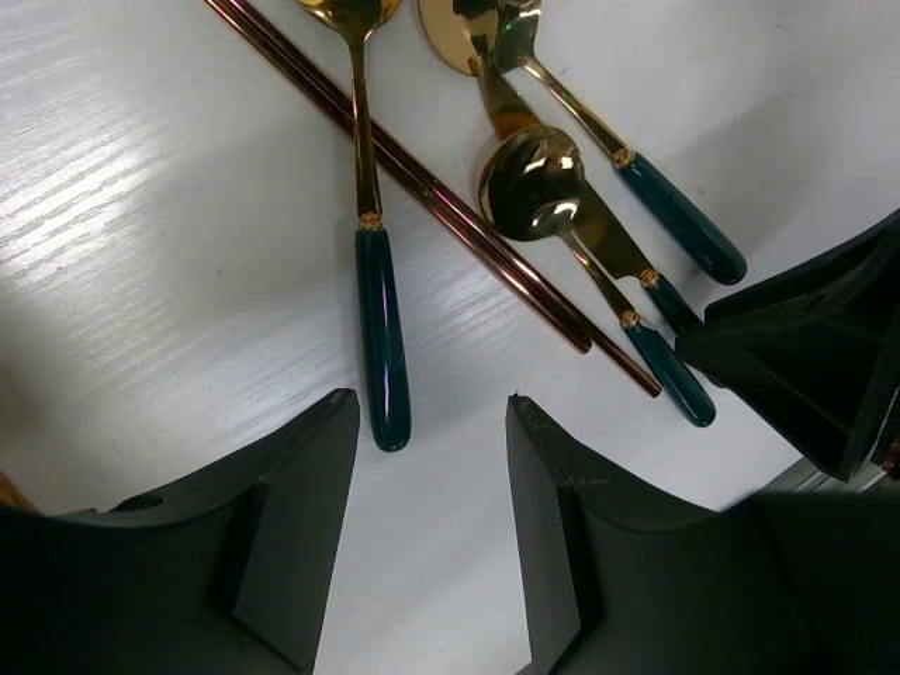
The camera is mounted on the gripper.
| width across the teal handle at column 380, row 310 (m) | 0.013 |
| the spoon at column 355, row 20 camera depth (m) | 0.157 |
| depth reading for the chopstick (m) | 0.212 |
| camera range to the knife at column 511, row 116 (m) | 0.189 |
